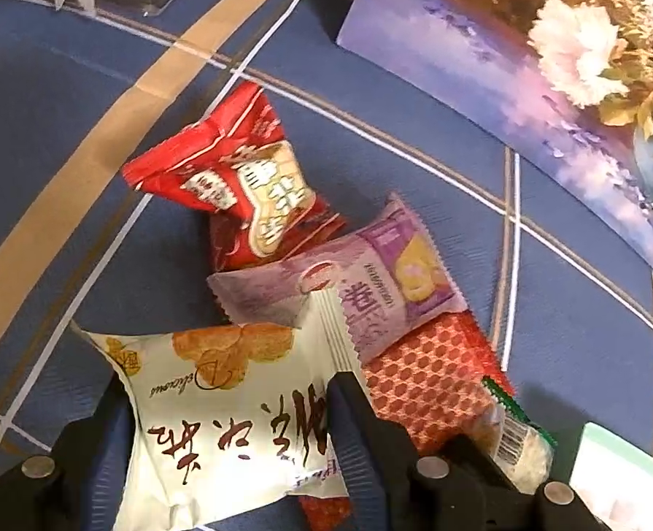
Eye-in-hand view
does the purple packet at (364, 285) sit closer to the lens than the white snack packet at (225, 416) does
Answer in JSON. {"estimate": false}
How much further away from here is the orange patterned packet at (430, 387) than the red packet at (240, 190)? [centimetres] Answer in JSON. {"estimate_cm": 3.8}
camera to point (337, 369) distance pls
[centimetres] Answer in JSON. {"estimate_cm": 12.1}
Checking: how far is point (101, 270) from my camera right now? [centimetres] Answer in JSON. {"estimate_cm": 16.8}
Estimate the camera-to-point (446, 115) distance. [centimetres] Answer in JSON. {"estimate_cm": 30.2}
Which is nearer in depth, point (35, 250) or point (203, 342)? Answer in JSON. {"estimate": "point (203, 342)"}
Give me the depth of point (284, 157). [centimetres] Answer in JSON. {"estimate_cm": 16.2}
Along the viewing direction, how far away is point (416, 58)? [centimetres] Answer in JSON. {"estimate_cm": 28.7}
